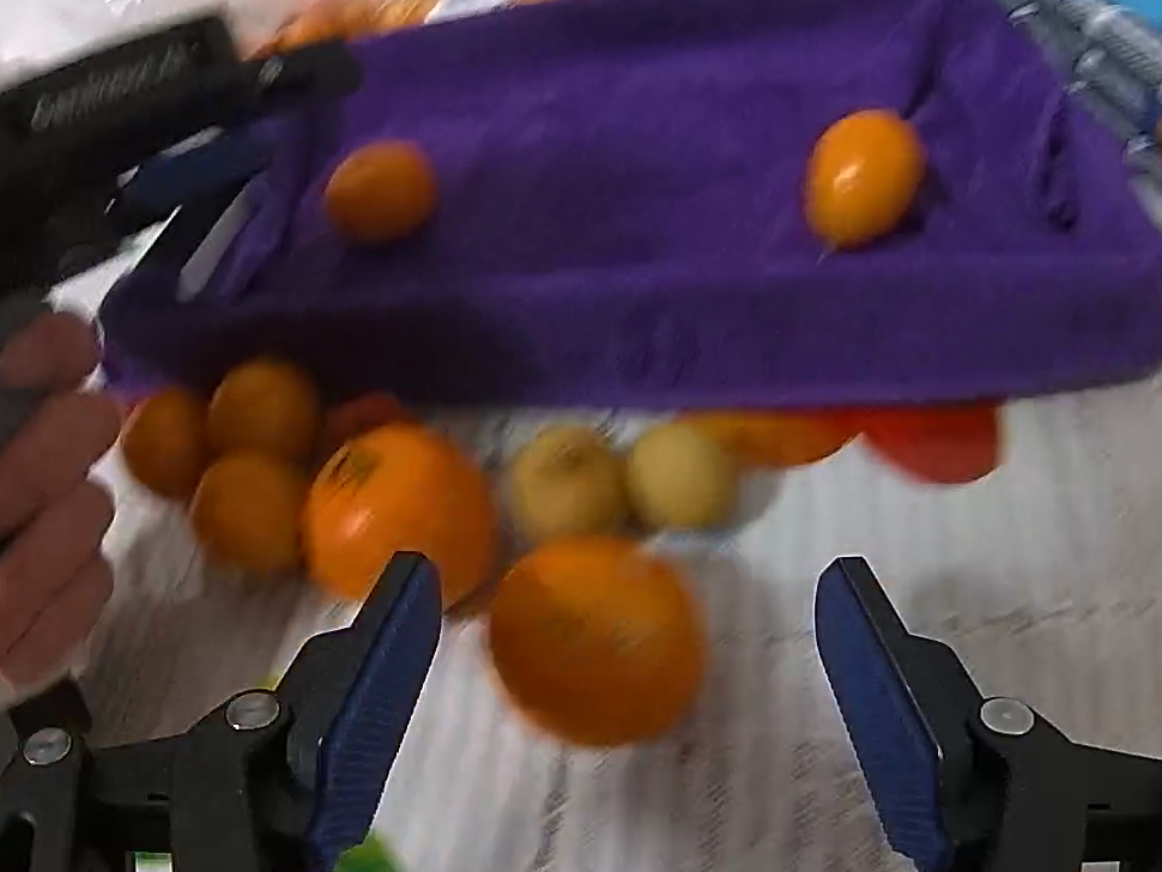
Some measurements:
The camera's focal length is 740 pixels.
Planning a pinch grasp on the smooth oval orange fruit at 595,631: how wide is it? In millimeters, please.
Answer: 37 millimeters
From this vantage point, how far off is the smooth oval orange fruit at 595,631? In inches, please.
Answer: 4.6 inches
